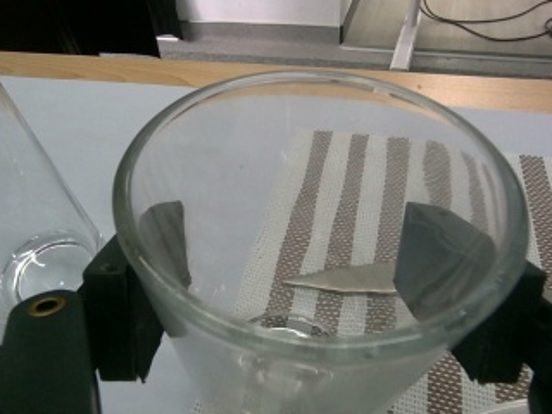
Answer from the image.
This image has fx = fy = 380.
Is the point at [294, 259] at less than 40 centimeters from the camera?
Yep
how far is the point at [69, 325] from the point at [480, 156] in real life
86 millimeters
